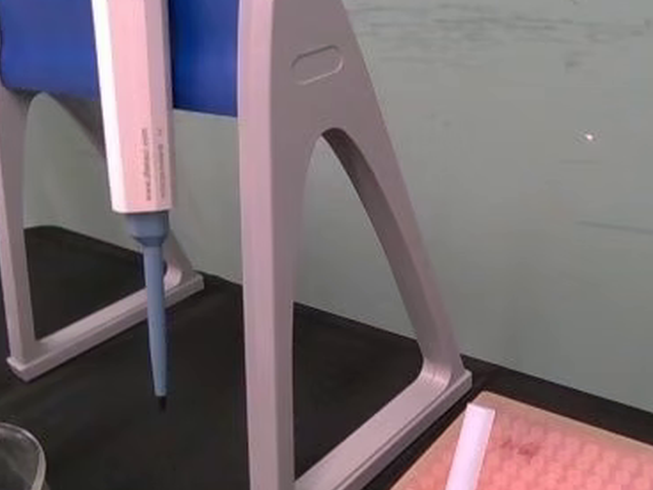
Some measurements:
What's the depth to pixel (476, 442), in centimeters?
15.9 cm

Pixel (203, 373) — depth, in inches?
19.6 in

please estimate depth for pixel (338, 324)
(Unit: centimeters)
53.0 cm

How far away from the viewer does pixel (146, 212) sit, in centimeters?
33.6 cm

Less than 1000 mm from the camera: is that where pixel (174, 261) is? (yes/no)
yes

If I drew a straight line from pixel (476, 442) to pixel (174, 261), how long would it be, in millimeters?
486 mm

